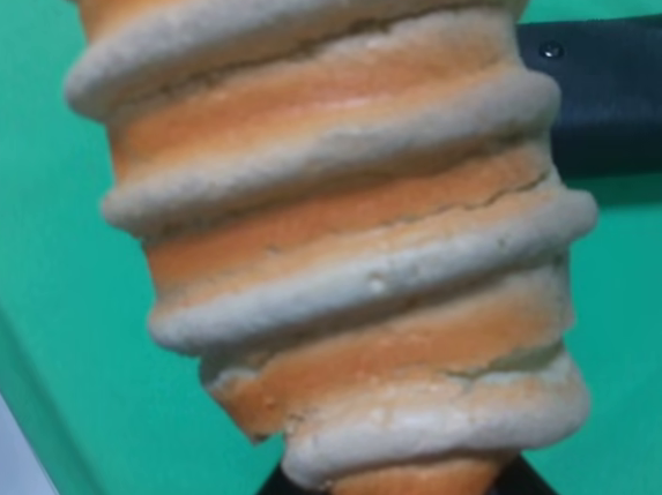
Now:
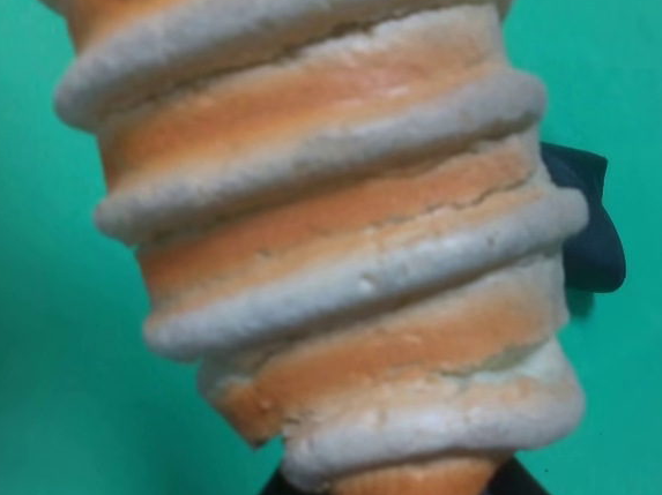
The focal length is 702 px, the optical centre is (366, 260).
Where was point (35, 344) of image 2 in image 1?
[182, 390]
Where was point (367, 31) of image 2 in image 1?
moved
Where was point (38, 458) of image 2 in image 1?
out of view
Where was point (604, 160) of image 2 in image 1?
out of view
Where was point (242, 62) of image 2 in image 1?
moved
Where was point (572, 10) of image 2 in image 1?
out of view
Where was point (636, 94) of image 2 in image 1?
out of view
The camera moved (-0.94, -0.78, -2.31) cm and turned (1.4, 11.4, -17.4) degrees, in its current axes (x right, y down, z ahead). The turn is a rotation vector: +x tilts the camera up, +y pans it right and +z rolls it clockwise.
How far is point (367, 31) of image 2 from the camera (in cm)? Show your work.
In image 1: it moved, so can't triangulate
Depth ≈ 7.3 cm
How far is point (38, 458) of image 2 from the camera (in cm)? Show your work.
In image 1: out of view, so can't triangulate
Depth ≈ 29.6 cm
